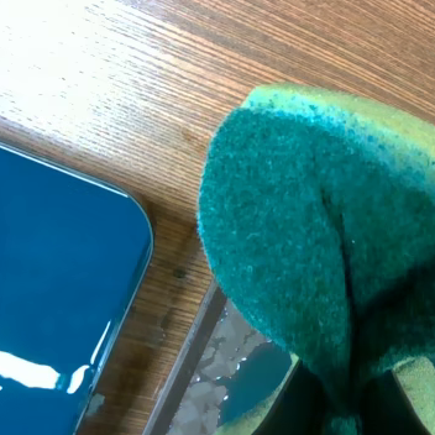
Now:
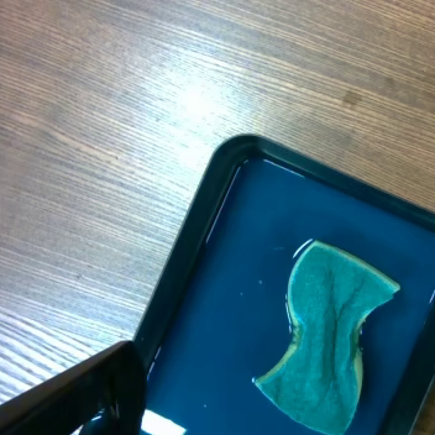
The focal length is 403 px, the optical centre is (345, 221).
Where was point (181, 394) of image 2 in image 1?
out of view
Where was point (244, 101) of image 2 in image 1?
out of view
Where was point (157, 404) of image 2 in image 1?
out of view
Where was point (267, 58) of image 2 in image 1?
out of view
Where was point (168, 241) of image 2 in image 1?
out of view
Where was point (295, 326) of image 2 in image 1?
out of view
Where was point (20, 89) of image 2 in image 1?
out of view
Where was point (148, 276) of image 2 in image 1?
out of view
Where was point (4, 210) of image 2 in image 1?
out of view
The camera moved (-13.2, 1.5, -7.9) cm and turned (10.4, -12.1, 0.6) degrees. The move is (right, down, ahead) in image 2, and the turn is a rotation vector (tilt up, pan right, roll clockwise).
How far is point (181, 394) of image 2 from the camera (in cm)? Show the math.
Same point in image 1: out of view, so can't triangulate
Estimated depth: about 28.9 cm
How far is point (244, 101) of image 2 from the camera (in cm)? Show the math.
Same point in image 1: out of view, so can't triangulate
Estimated depth: about 29.7 cm
